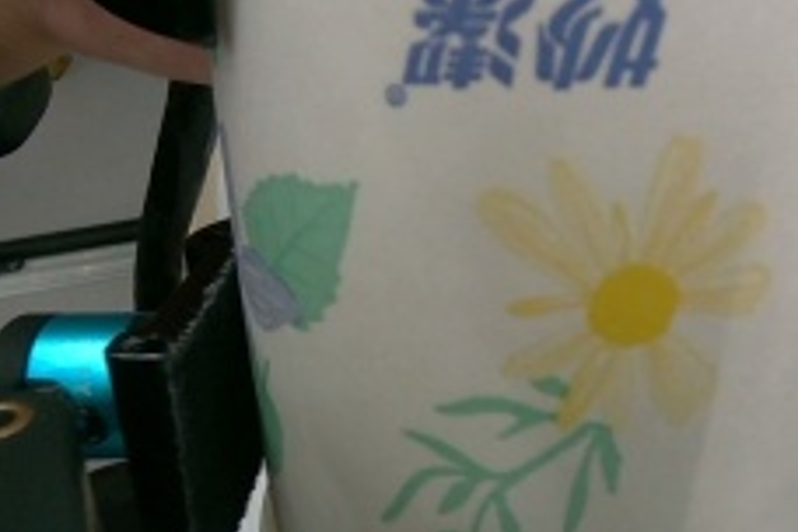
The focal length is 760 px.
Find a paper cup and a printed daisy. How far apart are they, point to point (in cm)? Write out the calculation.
Paper cup: at (547, 71), depth ≈ 5.7 cm
Printed daisy: at (656, 271), depth ≈ 6.3 cm
Offset across the image ≈ 1.8 cm
Depth offset = 6.3 − 5.7 = 0.6 cm
Total distance = √(offset across the image² + depth offset²) = √(1.8² + 0.6²) = 1.9 cm
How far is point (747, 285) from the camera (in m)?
0.07
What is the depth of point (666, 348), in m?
0.07
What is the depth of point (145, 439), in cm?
7.7
